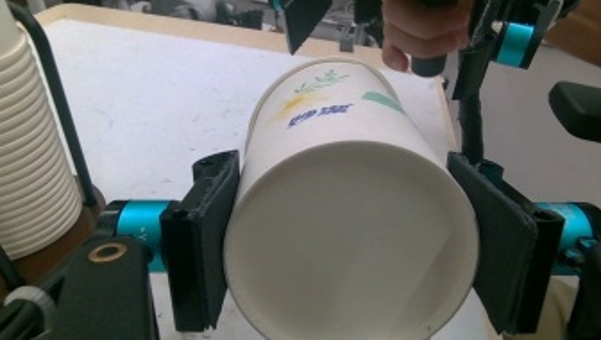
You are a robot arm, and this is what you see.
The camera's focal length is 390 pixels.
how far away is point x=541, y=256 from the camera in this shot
The camera is 6.7 cm from point x=541, y=256.

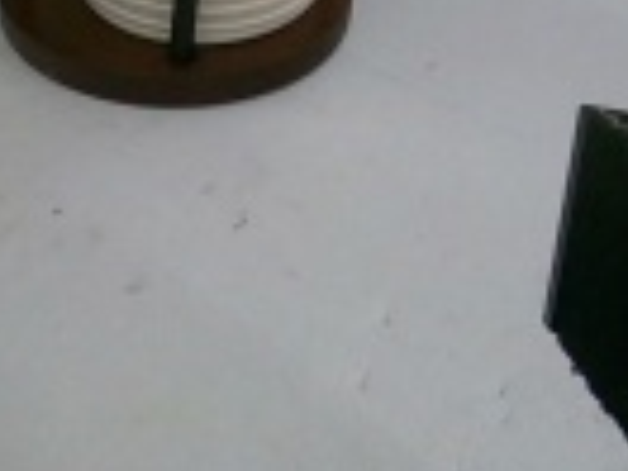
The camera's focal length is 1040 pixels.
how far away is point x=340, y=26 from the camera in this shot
The camera is 29.6 cm from point x=340, y=26.

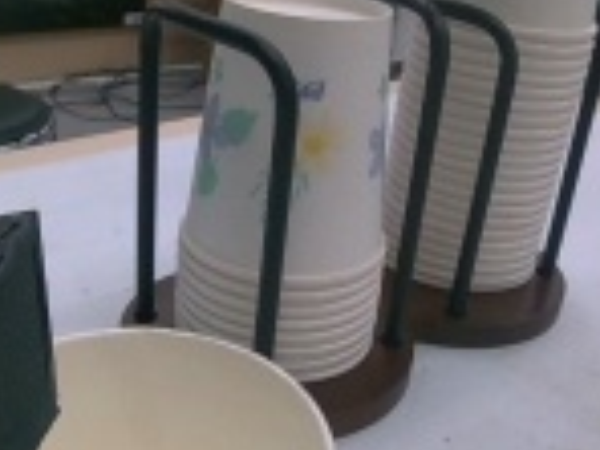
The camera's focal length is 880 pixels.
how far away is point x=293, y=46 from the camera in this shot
The camera is 25.3 cm from point x=293, y=46.

